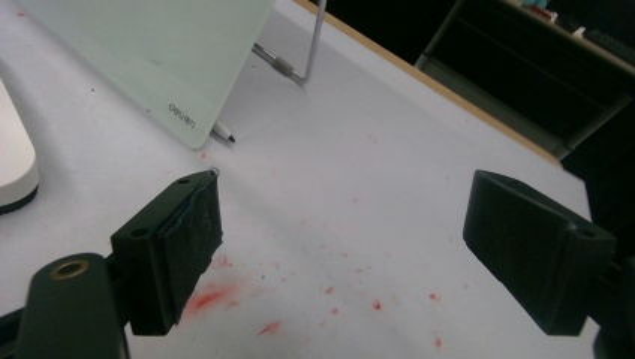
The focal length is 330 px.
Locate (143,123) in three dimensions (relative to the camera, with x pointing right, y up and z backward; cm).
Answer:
(-10.7, 3.4, -19.9)

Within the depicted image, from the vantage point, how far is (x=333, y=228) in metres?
0.198

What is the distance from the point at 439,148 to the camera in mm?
314

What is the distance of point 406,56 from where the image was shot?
59.69 inches

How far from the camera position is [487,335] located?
7.31 inches

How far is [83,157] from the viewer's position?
16.8 centimetres

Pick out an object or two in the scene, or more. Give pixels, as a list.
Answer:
- wire stand (283, 66)

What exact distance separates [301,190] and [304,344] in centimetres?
9.3

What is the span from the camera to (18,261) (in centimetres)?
12.7

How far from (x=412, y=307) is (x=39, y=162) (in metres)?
0.205

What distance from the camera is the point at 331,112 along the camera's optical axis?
0.286 meters

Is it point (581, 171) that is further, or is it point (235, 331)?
point (581, 171)

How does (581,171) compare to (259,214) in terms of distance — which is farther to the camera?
(581,171)

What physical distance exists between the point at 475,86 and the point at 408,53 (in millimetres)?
337

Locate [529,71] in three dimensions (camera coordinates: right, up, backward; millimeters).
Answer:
(874, 446, -1330)

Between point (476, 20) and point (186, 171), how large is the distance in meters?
1.509

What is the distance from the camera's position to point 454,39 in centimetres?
140.4

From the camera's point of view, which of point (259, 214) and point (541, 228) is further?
point (259, 214)
